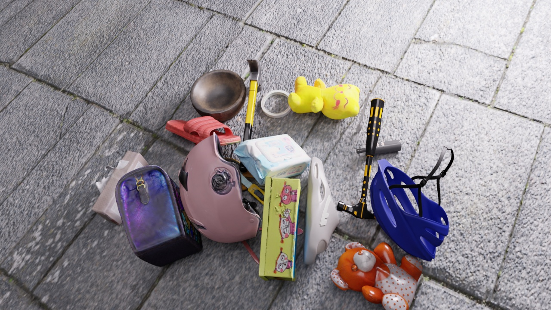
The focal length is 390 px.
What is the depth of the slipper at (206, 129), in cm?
106.7
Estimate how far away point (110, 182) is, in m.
0.993
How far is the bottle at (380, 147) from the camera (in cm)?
103.4
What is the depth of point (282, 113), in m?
1.147
